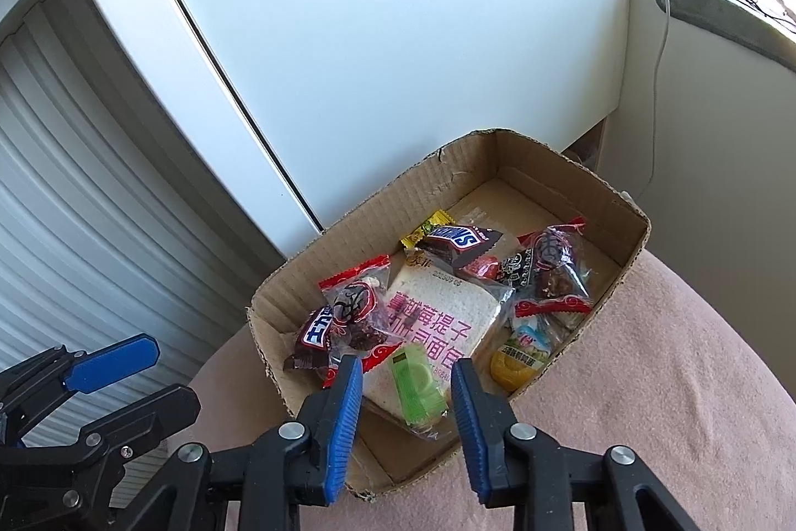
distance from the bread bag @ (437, 320) to the green packet @ (416, 387) ... 46 millimetres
the green packet aperture needed ... 23 millimetres
viewer distance to the cardboard box ... 280 millimetres
